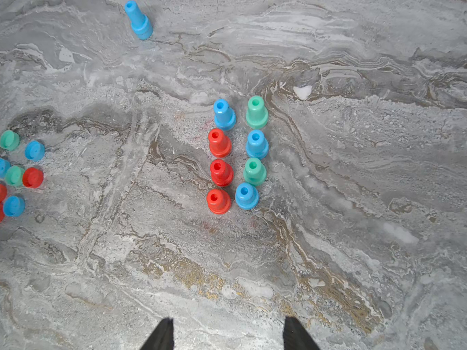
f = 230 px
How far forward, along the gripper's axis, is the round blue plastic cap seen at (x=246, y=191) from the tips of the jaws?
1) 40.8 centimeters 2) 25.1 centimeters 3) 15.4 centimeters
3
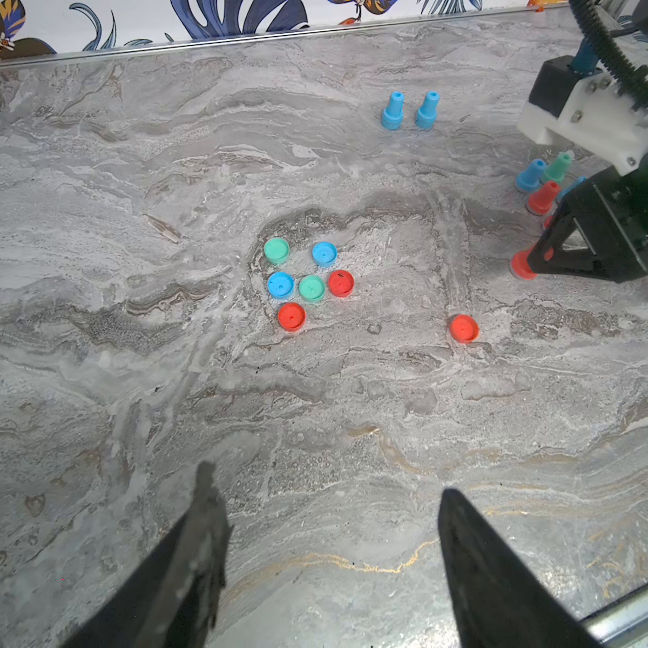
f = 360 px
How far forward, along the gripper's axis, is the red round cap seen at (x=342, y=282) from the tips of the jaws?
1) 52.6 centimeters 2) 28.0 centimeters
2
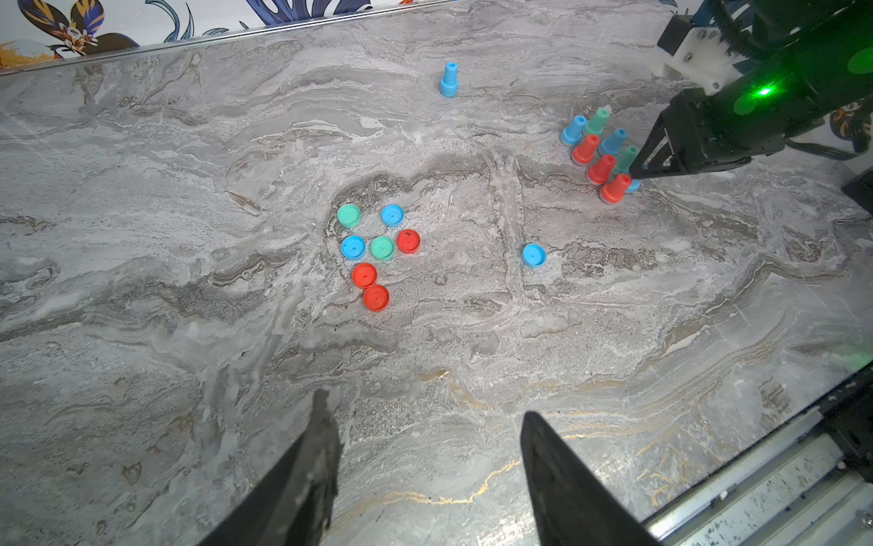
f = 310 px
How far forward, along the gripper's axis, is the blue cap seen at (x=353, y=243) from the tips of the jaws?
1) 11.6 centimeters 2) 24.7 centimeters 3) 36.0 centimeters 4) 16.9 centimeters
2
